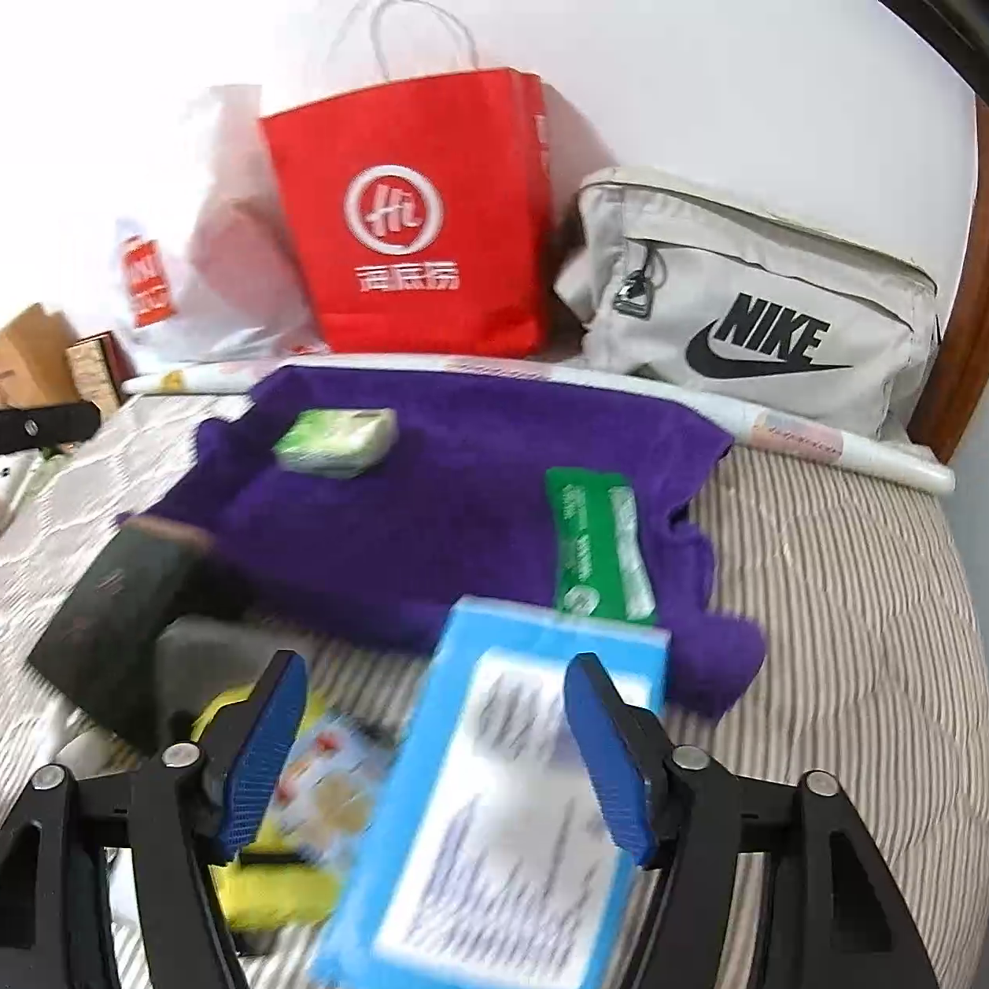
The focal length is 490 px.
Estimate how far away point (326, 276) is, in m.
0.412
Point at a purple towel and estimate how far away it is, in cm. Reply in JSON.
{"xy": [442, 488], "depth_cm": 31.9}
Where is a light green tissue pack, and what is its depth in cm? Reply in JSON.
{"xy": [340, 443], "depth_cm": 32.5}
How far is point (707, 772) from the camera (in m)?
0.066
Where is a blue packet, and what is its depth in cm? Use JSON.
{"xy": [497, 835], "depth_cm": 13.1}
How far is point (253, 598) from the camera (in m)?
0.260
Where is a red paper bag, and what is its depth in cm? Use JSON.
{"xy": [418, 229], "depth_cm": 34.6}
